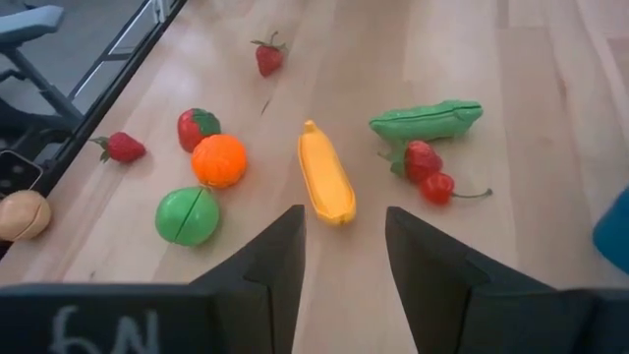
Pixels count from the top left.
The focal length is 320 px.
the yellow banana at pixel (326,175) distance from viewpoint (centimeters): 25.8
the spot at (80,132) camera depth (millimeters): 410
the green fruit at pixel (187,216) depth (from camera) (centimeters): 25.3
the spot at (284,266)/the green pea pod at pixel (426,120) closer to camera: spot at (284,266)
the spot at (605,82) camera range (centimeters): 28.4
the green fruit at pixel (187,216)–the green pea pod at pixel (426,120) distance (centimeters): 21.2
